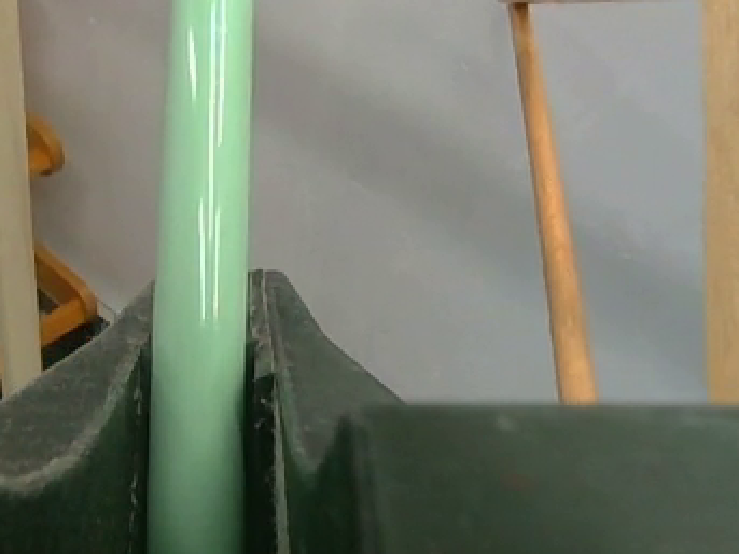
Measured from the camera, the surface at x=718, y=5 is 18 centimeters away.
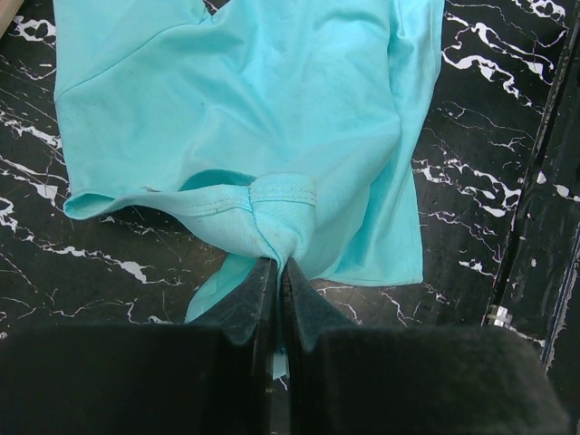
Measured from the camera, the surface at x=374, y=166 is 32 centimeters away.
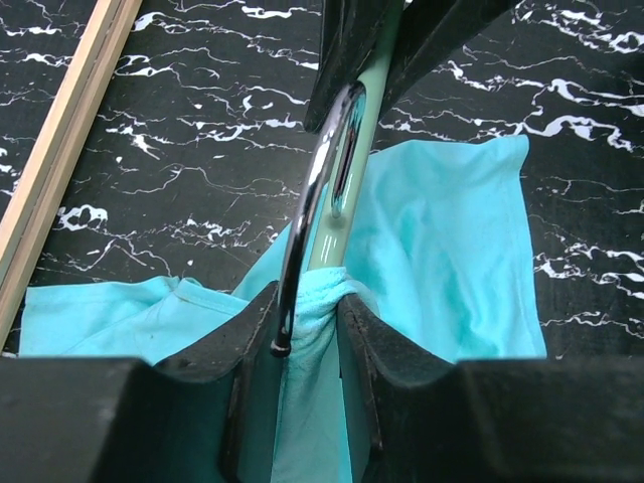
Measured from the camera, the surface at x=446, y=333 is 30 centimeters away.
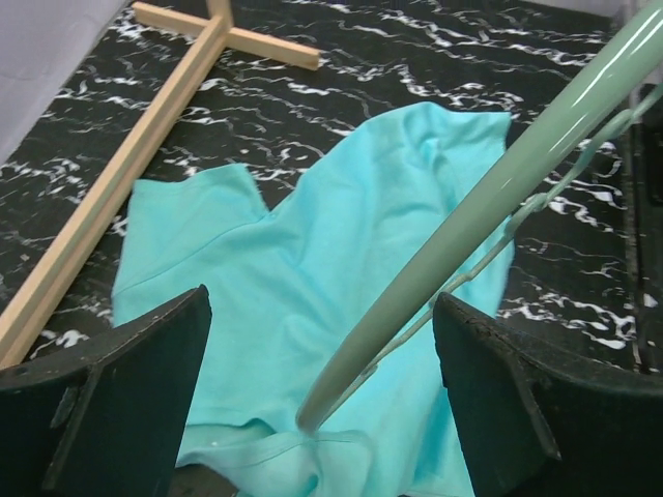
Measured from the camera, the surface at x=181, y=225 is 41 centimeters away.
